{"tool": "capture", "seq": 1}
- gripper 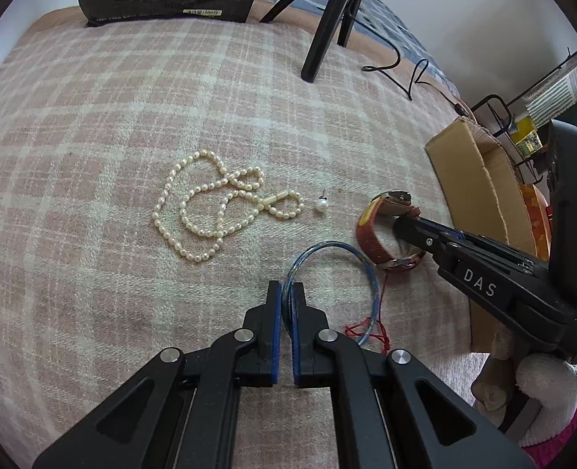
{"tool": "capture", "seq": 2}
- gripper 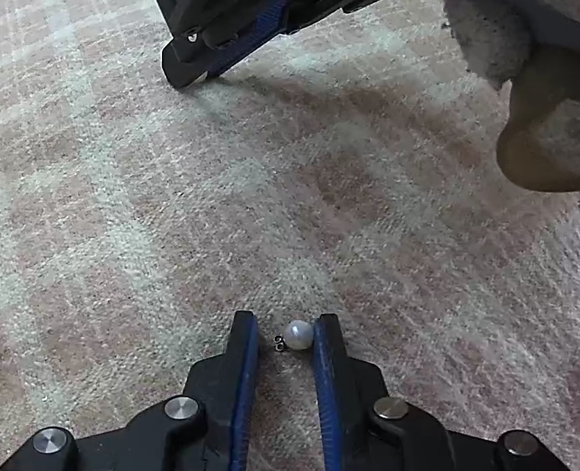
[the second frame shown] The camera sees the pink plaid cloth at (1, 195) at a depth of 0.131 metres.
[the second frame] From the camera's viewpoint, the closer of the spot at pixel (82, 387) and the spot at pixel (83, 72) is the spot at pixel (82, 387).
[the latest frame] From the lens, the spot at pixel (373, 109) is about 0.163 metres away.
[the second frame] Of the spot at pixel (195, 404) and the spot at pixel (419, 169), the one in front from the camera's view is the spot at pixel (195, 404).
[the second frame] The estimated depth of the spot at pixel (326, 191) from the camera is 0.144 metres.
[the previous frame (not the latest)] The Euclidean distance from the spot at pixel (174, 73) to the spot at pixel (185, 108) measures 0.047 metres.
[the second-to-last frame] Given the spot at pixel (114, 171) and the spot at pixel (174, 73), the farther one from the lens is the spot at pixel (174, 73).
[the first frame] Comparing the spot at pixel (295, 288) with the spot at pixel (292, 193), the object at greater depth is the spot at pixel (292, 193).
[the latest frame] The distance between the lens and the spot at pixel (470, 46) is 0.080 metres.
